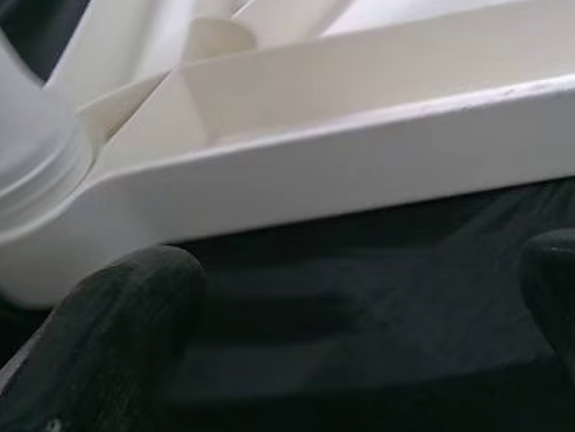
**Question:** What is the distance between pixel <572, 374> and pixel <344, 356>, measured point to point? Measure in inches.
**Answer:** About 2.4 inches.

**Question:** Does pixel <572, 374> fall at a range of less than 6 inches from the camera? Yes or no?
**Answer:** Yes

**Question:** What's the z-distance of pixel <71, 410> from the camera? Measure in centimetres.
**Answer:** Around 6.2 centimetres.

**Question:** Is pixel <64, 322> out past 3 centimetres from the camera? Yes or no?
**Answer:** Yes

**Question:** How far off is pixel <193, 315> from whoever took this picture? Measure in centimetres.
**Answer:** Depth: 9.8 centimetres.

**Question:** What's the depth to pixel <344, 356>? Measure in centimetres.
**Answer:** The depth is 14.0 centimetres.

